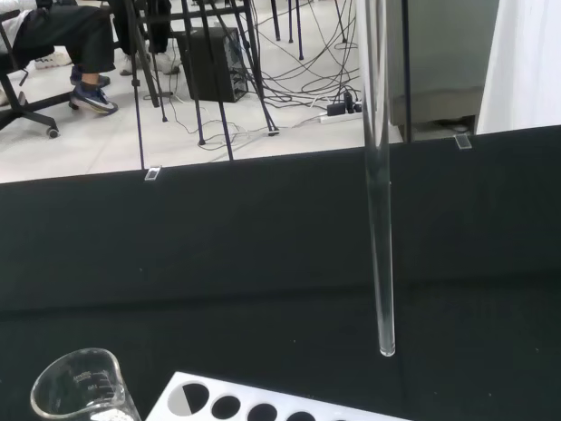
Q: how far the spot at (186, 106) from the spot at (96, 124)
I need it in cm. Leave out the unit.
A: 46
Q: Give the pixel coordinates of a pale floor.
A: (245, 118)
